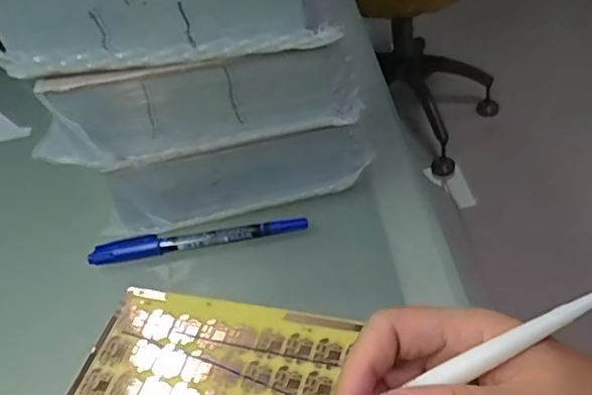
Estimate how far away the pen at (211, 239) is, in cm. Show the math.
Opposite edges: (88, 257), (309, 223)
Physical span across the line of sight ≈ 14.5 cm
Apparent span = √((309 - 88)² + (257 - 223)²) = 224 px
Focal length ≈ 590 px
Depth = focal length · physical span / apparent span = 590 · 14.5 / 224 = 38.2 cm
